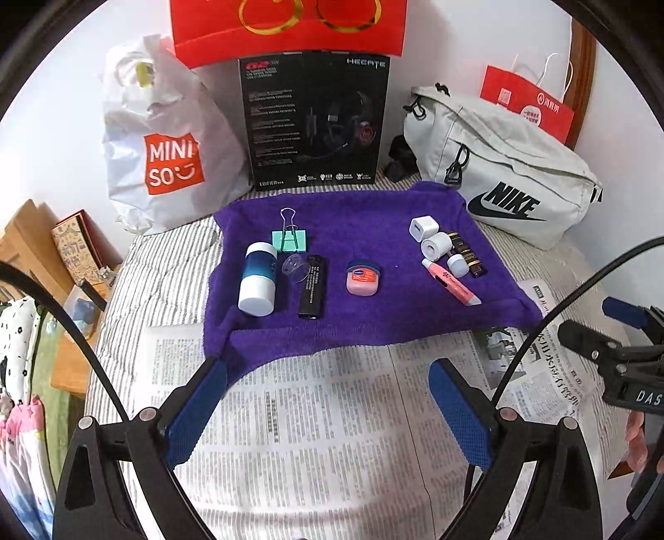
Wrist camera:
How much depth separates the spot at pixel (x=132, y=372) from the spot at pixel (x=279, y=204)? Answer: 4.7 inches.
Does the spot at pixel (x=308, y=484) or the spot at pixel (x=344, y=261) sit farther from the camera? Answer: The spot at pixel (x=344, y=261).
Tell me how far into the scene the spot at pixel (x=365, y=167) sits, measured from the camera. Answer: 15.5 inches.
